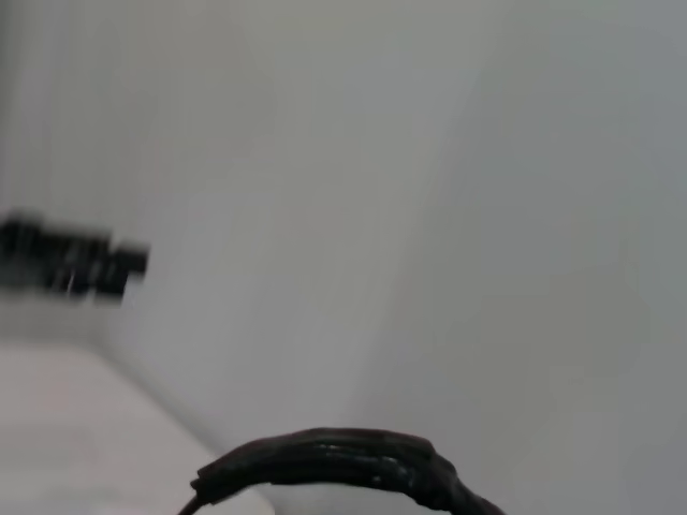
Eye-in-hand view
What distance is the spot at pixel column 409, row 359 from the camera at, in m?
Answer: 0.461 metres
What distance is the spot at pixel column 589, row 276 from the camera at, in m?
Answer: 0.377 metres
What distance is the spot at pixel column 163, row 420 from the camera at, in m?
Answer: 0.657 metres
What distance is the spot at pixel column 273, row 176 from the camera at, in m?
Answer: 0.576 metres
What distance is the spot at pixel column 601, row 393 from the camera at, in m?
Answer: 0.367 metres
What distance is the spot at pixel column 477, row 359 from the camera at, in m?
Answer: 0.424 metres
